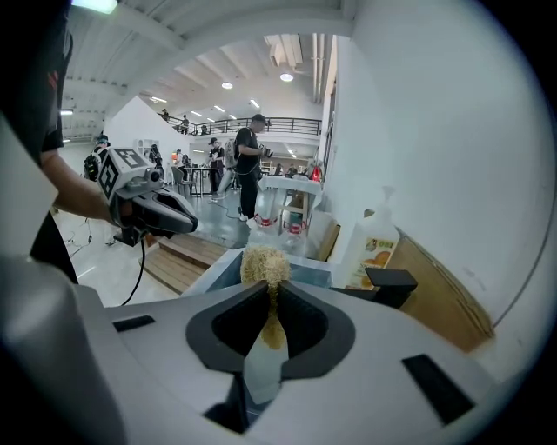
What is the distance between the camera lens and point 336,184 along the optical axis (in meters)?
1.33

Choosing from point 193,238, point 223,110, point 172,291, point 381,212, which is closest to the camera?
point 381,212

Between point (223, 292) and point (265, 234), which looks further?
point (265, 234)

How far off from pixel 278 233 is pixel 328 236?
17.41 inches

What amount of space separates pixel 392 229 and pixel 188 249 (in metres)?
1.83

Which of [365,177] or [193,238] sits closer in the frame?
[365,177]

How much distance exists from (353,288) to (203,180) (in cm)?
423.1

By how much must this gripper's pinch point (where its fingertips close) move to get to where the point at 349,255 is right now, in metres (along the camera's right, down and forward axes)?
(0.191, 0.042, 0.194)

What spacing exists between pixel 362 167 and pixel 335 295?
2.775 feet

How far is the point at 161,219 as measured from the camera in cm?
14.5

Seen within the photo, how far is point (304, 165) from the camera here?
17.035ft

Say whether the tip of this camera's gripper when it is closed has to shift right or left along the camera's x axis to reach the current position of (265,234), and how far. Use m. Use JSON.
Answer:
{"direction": "left", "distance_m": 0.086}

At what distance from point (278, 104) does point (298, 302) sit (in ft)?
23.15

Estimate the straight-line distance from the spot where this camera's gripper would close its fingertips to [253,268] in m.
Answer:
0.02

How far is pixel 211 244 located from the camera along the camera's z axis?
1.59 meters

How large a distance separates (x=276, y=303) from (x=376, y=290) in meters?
0.24

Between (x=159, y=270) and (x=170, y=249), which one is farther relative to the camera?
(x=170, y=249)

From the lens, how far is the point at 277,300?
0.10m

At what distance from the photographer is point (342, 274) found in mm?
316

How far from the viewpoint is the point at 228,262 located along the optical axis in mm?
414

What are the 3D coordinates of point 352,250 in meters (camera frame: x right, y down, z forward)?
(0.186, 0.080, 0.294)

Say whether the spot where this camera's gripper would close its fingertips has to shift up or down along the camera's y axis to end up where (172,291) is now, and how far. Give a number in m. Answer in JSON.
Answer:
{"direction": "down", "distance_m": 0.639}

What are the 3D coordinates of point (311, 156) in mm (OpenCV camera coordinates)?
(1531, -2815, 5453)

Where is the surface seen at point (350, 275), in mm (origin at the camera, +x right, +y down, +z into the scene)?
(179, 139, 282)

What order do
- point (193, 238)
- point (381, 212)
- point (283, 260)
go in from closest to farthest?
point (283, 260)
point (381, 212)
point (193, 238)

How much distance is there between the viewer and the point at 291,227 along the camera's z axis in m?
1.03

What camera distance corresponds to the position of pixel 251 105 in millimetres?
4779
